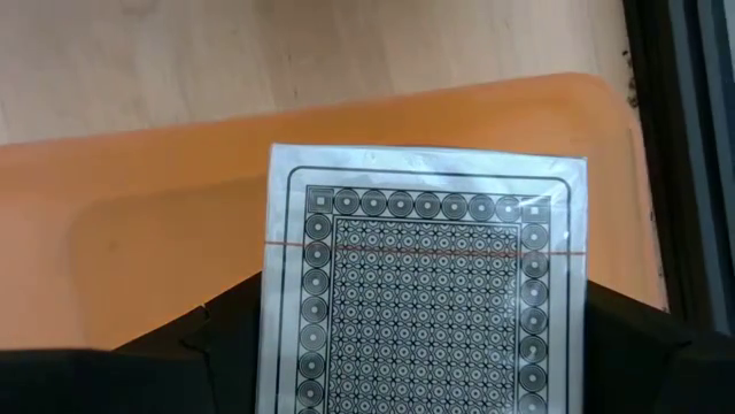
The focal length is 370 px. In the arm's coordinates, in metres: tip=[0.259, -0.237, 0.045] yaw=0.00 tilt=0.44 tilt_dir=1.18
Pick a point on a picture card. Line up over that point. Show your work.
Picture card: pixel (425, 265)
Going straight down, the gripper lands at: (405, 273)
Error right in the picture ≈ -0.005 m, after correcting for the viewing angle (in raw pixels, the point is right of the landing spot)
Error up in the picture ≈ 0.006 m
Picture right, in the arm's axes = (cos(yaw), sin(yaw)) = (cos(0.00), sin(0.00)) = (1.000, 0.000)
Picture up, in the arm's axes = (-sin(yaw), cos(yaw)) = (0.000, 1.000)
Move = error right × picture right + error up × picture up = -0.005 × (1.000, 0.000) + 0.006 × (0.000, 1.000) = (-0.005, 0.006) m
New position = tip + move = (0.259, -0.237) + (-0.005, 0.006) = (0.254, -0.231) m
Distance to move = √((-0.005)² + 0.006²) = 0.008 m
Lined up already (within 0.02 m)? 0.008 < 0.02, so yes
